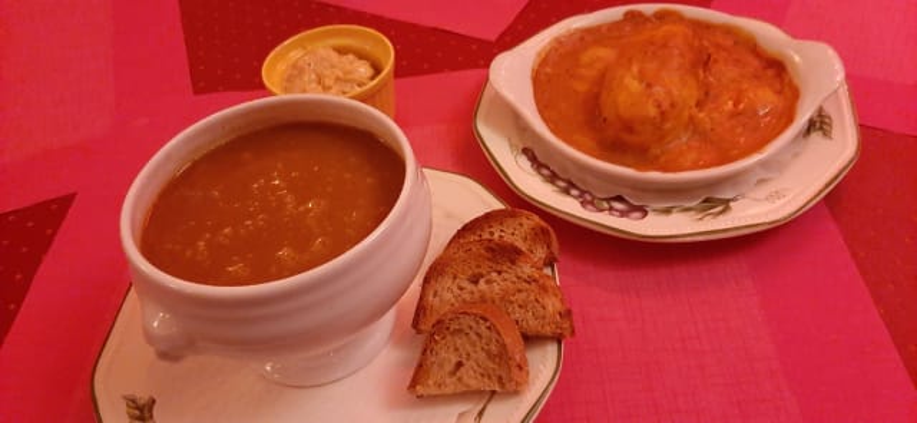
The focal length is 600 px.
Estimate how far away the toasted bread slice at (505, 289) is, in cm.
31.4
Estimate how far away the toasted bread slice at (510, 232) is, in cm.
33.5
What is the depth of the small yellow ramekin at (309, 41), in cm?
47.4
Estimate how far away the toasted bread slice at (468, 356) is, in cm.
28.0
